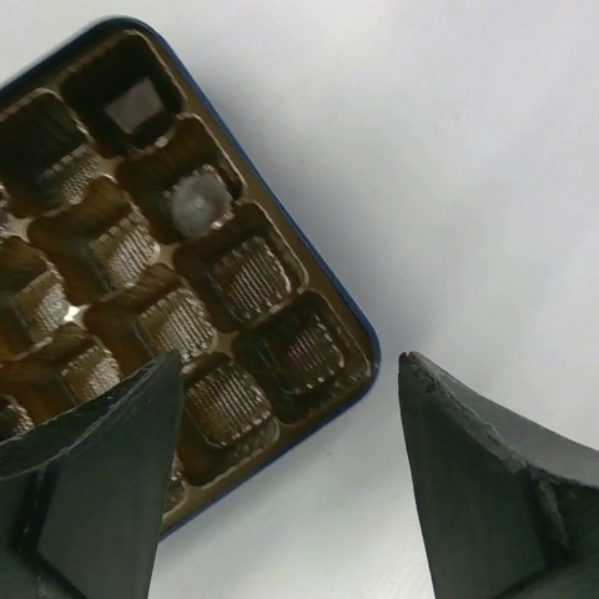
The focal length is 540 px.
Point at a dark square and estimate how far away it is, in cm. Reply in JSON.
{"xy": [134, 104], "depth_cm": 24.1}
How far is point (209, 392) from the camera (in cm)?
25.4
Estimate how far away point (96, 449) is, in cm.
8.5
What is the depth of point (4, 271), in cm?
23.8
